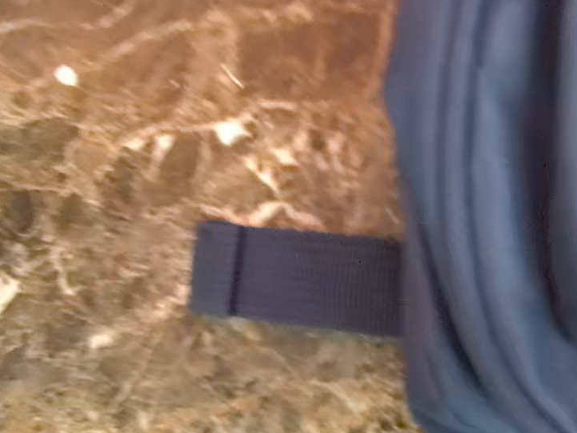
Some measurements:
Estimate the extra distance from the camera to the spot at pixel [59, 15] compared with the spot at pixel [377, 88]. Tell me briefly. 1.4 inches.
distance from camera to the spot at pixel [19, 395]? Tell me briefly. Close to 7.1 inches.
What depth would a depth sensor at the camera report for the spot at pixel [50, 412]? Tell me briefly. Somewhere near 6.9 inches.
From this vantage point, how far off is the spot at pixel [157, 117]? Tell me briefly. About 6.9 inches.
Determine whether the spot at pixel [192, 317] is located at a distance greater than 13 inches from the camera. No
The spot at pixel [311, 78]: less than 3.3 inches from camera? No
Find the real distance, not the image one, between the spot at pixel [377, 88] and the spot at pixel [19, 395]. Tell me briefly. About 5.8 inches, straight-line.
